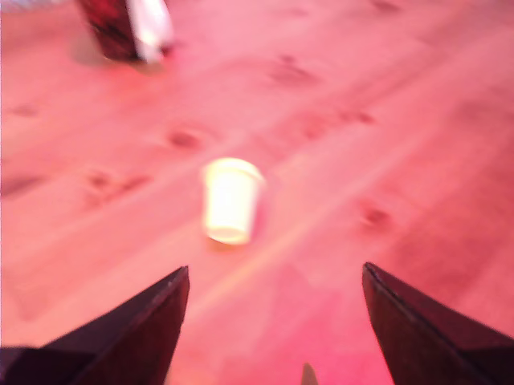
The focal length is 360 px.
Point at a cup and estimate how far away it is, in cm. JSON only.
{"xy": [234, 182], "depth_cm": 20.9}
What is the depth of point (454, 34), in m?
0.402
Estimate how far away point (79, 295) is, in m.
0.197
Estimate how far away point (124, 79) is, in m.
0.335
